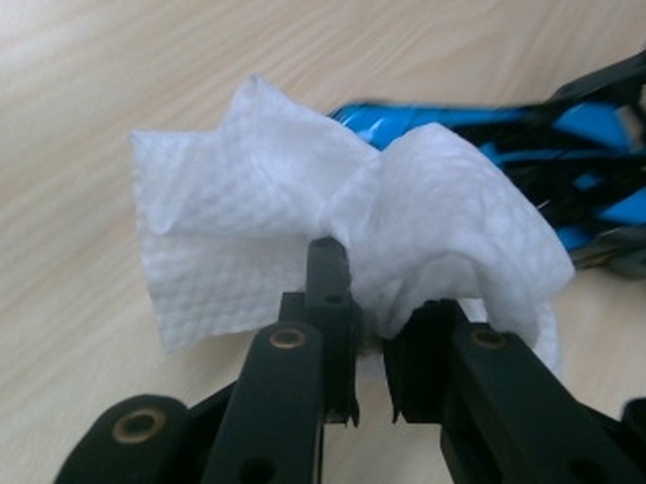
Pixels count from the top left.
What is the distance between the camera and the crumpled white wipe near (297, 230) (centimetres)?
9.7 cm
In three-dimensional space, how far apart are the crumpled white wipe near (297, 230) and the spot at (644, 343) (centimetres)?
15.5 cm
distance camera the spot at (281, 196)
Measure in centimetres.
9.8 cm
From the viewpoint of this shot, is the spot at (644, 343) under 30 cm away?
yes
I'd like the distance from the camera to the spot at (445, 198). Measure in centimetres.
8.1 cm
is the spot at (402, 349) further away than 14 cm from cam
no
